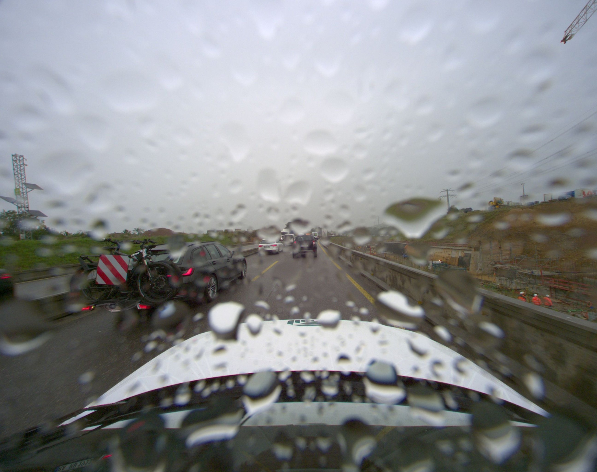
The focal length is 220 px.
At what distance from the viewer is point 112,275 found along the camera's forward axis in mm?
3570

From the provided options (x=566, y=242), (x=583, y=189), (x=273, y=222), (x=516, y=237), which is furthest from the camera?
(x=583, y=189)

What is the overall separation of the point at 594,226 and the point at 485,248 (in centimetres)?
1797

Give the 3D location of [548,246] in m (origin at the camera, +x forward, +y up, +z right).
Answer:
(47.11, -2.50, 51.73)

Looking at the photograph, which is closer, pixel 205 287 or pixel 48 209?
pixel 48 209

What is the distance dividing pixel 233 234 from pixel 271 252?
1860 inches

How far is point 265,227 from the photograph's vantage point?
1904 cm

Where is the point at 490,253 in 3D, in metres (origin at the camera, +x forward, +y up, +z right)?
(50.74, -4.15, 42.54)

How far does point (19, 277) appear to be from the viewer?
3.79m

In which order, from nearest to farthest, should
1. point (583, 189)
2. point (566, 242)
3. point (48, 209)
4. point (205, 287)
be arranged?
point (48, 209), point (205, 287), point (566, 242), point (583, 189)

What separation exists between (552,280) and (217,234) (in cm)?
6222

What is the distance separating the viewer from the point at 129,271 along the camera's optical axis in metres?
3.69

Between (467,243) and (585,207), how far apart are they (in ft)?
80.9

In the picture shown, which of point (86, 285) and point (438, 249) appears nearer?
point (86, 285)

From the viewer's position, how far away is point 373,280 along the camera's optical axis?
700 centimetres

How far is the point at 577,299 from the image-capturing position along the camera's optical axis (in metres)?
28.3

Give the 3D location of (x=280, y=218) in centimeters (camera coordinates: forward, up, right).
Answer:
(1911, 140, -193)

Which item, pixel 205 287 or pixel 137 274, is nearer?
pixel 137 274

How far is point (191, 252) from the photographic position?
445cm

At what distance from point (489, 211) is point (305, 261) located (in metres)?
77.7

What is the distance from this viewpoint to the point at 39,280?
10.5 feet

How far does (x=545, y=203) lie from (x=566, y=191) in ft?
69.5

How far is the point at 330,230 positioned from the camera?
5268 cm
